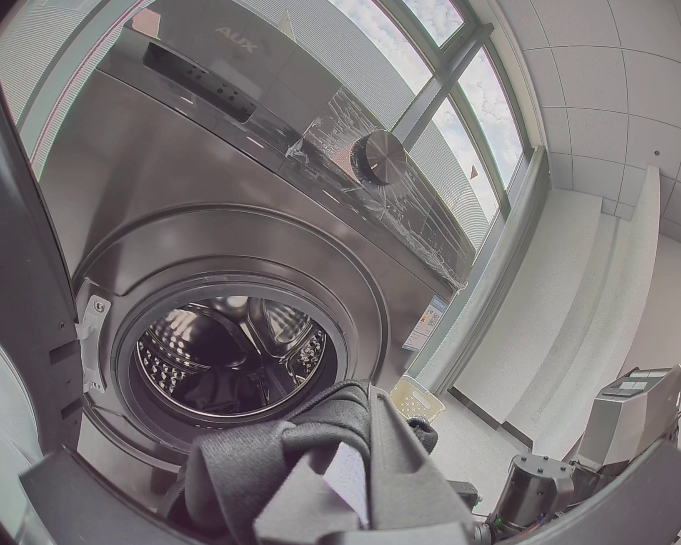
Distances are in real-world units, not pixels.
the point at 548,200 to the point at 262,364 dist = 301 cm
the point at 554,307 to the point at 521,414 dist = 117 cm
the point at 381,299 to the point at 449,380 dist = 212 cm
